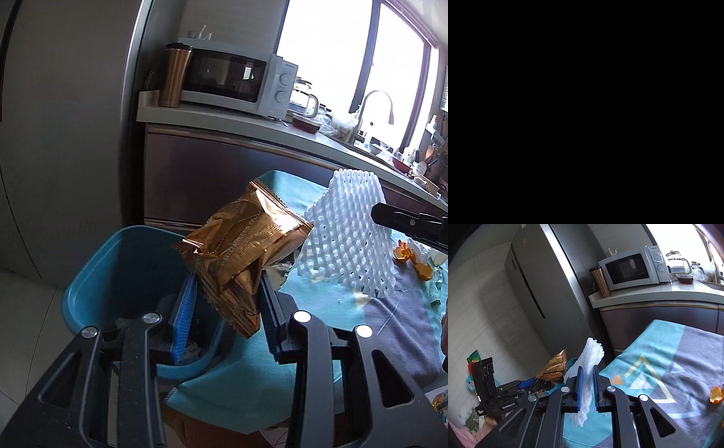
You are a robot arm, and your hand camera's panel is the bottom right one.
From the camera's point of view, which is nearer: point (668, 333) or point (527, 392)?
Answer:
point (527, 392)
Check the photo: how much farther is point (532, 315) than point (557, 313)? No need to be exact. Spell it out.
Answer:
twenty-nine centimetres
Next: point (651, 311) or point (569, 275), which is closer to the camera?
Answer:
point (651, 311)
